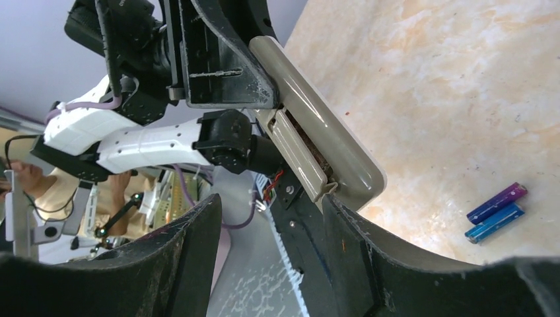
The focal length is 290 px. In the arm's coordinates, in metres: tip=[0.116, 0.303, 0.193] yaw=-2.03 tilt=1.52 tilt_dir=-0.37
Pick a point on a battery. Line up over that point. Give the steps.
Battery: at (510, 212)
Going straight down, the gripper lands at: (458, 254)
Gap right in the image ≈ 0.049 m
Gap up in the image ≈ 0.015 m
Image right, in the arm's axes = (cos(yaw), sin(yaw)) = (cos(-2.03), sin(-2.03)) = (-0.443, -0.896)
Image up, in the arm's axes = (-sin(yaw), cos(yaw)) = (0.896, -0.443)
Move = gap right × image right + gap up × image up = 0.049 × (-0.443, -0.896) + 0.015 × (0.896, -0.443) = (-0.008, -0.051) m
Goal = tip + move = (0.116, 0.303) + (-0.008, -0.051) = (0.108, 0.252) m
Length of the move = √((-0.008)² + (-0.051)²) = 0.052 m
Lined up already (within 0.02 m)? 0.052 ≥ 0.02, so no
